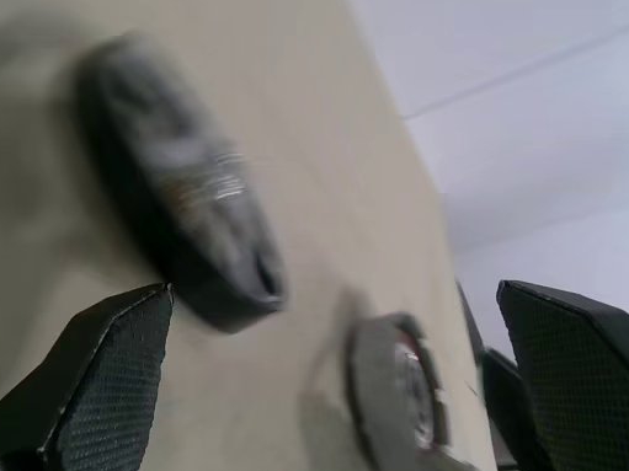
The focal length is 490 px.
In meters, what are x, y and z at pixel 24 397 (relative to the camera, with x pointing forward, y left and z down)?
(0.060, 0.037, 0.021)

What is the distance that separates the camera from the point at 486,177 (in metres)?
0.835

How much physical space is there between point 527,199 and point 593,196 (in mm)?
113

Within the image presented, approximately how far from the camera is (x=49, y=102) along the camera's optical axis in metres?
0.120

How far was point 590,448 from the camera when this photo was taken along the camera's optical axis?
72 mm

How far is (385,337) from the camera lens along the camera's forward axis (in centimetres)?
24.9

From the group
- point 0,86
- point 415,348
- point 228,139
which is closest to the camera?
point 0,86

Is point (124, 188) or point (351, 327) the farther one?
point (351, 327)

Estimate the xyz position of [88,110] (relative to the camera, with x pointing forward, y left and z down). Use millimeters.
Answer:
(124, 59, -33)

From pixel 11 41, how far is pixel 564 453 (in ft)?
0.481

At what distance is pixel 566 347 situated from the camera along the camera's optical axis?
79 millimetres

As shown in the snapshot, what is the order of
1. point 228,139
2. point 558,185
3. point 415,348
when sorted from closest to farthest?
point 228,139 → point 415,348 → point 558,185

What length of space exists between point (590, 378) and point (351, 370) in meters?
0.190

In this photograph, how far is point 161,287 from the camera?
9.7cm

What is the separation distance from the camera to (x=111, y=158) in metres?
0.124

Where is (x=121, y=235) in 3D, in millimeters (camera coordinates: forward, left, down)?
(127, 51, 0)

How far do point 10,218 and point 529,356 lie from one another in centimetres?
10.9

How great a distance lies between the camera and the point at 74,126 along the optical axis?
12.4cm

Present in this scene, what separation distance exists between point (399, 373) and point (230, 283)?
0.126 meters

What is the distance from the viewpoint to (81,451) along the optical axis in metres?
0.060

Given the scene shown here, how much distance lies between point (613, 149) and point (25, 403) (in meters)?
0.929

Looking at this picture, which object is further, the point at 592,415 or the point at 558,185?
the point at 558,185
